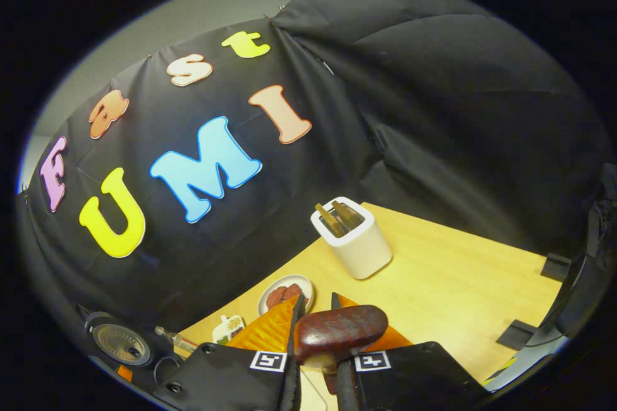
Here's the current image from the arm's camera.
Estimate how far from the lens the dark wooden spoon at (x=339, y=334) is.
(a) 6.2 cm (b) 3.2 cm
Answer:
a
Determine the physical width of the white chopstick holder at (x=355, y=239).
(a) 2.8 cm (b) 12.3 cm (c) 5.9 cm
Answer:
b
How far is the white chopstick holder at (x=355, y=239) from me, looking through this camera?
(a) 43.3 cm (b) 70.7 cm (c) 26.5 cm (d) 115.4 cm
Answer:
a
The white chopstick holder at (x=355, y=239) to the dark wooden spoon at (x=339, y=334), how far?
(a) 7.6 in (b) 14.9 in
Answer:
b
